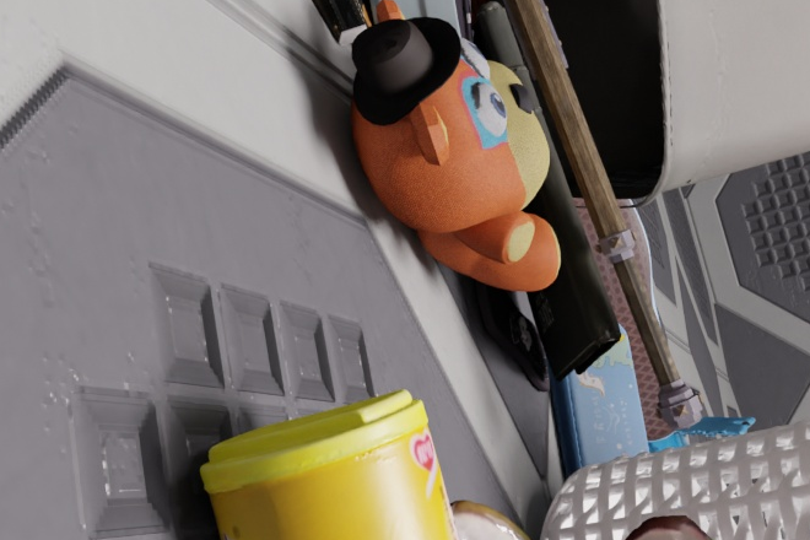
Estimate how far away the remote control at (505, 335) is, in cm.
72.5
